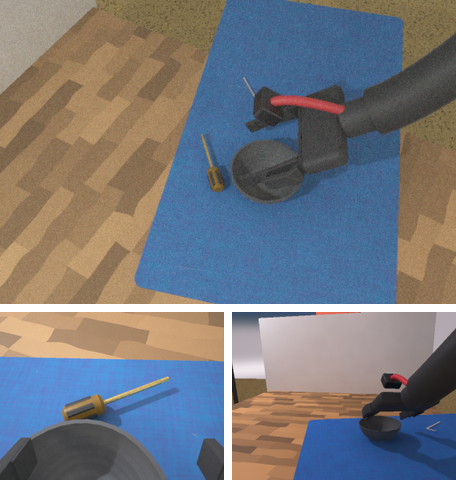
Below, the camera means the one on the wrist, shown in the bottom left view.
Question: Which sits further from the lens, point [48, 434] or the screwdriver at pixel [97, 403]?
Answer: screwdriver at pixel [97, 403]

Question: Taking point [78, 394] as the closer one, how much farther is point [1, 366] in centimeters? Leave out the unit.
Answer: 3.6

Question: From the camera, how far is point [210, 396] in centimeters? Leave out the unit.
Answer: 16.0

